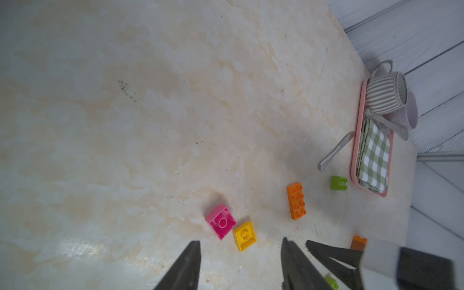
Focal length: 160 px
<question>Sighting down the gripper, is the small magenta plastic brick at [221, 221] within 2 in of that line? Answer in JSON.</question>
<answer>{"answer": false}</answer>
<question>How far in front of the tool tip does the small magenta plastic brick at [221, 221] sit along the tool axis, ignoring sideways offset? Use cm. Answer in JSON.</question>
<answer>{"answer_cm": 10.5}</answer>
